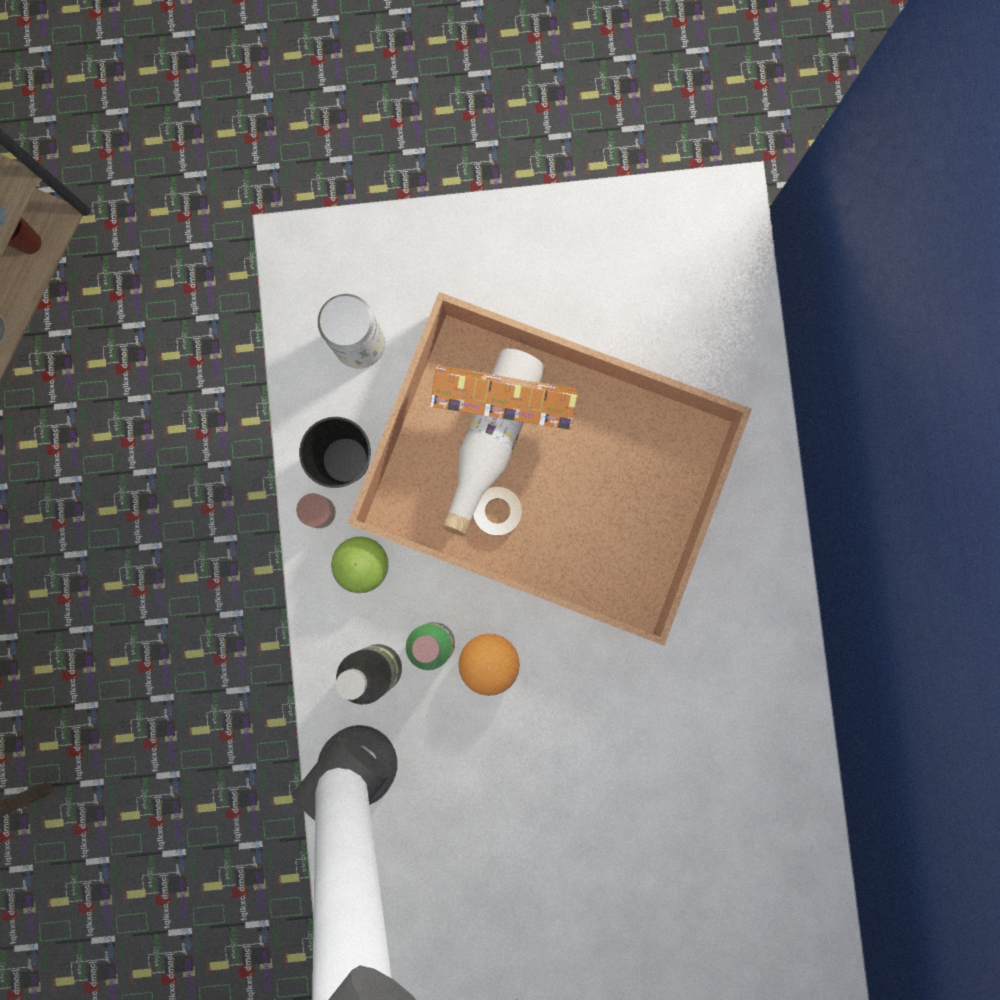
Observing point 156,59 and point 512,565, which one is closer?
point 512,565

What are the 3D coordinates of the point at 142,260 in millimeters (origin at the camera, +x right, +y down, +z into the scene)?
(-754, -505, 2300)

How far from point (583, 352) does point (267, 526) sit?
1135 mm

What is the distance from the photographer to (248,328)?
2285mm

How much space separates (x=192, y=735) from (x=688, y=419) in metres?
1.34

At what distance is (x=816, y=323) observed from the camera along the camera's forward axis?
1441 mm

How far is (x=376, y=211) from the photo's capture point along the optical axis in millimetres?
1398

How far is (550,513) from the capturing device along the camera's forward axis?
1.36 metres

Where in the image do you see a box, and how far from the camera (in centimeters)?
(503, 397), 127.1 centimeters

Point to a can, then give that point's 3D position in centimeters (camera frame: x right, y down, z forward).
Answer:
(351, 331), at (-17.2, -19.5, 126.2)

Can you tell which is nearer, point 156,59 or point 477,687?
point 477,687

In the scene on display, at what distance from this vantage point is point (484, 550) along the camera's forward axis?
1.36 meters

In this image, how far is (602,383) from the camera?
137.4 centimetres

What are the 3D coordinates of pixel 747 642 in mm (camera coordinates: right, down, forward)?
(306, 176, 1348)

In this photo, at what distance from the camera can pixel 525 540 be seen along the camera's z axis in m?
1.36

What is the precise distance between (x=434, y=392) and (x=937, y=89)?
0.60m

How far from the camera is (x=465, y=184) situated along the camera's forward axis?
2304 mm

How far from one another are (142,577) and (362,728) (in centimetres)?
109.8

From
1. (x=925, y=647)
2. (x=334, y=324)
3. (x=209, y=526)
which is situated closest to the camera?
(x=925, y=647)
